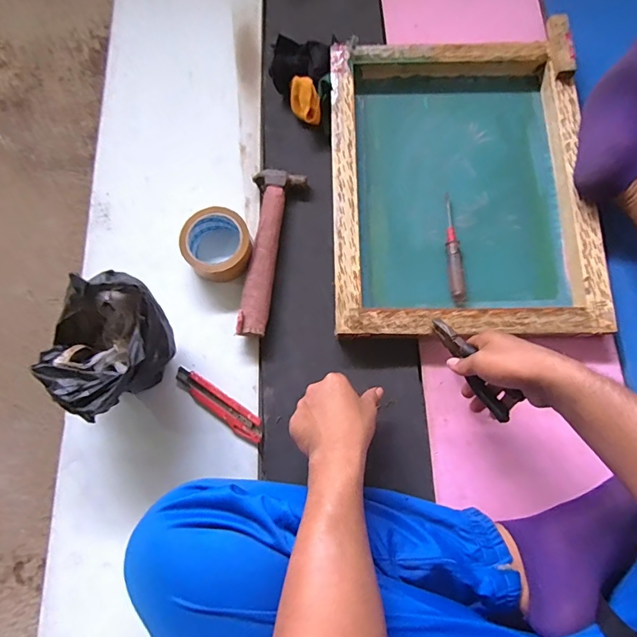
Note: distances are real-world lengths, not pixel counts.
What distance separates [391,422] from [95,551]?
423mm

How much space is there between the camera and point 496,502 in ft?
1.85

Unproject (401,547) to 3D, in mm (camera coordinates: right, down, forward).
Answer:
(91, 251, 481)

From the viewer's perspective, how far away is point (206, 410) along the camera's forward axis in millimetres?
609

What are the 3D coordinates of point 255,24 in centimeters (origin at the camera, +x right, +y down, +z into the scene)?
(-10.6, -49.9, 74.5)

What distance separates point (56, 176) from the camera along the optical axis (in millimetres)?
720

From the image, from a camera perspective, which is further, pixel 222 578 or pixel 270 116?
pixel 270 116

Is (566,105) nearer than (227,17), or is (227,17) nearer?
(566,105)

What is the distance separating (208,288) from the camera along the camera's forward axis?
641 millimetres

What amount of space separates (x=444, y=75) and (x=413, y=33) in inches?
4.04

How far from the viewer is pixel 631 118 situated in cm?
57.6

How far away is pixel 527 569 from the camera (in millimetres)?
491

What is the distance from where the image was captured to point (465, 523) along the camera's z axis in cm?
51.6

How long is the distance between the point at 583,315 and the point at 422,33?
0.53m

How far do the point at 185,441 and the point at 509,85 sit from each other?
29.50 inches

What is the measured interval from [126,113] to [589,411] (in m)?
0.77

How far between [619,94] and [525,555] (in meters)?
0.60

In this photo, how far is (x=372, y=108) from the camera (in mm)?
702

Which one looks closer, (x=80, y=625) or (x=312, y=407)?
(x=312, y=407)

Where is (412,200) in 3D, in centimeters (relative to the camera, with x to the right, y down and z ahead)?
(14.3, -17.9, 66.6)

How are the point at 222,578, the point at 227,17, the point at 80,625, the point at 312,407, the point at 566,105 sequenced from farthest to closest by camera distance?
the point at 227,17, the point at 566,105, the point at 80,625, the point at 312,407, the point at 222,578

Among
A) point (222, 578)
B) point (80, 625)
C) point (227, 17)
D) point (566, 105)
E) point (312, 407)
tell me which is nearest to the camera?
point (222, 578)

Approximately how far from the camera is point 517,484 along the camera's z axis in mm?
567
